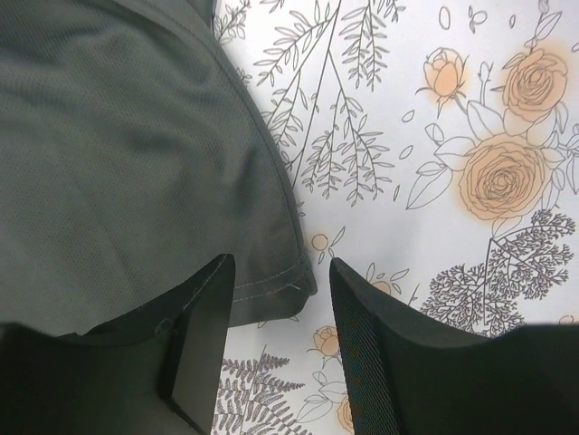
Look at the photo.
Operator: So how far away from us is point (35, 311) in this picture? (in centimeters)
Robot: 18.7
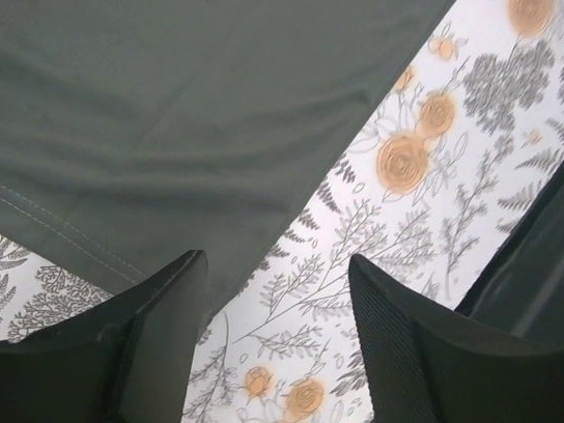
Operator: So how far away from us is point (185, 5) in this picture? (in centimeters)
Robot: 21.3
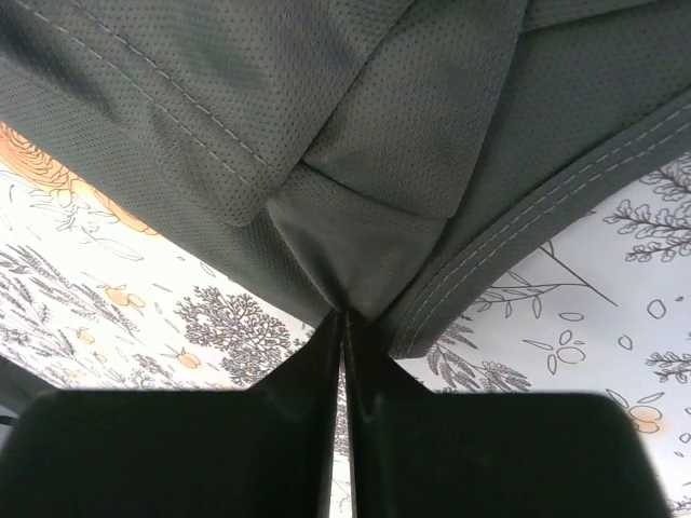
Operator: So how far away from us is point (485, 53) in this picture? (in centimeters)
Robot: 7.7
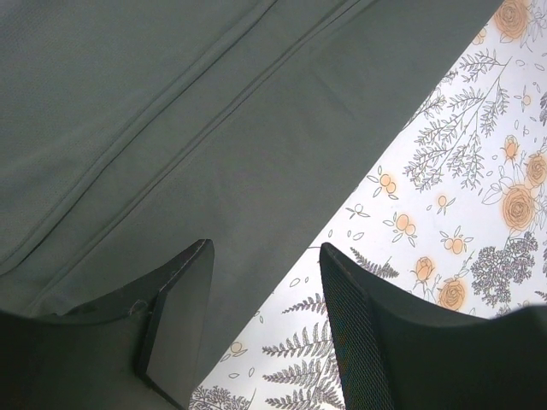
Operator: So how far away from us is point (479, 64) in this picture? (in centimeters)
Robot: 28.1
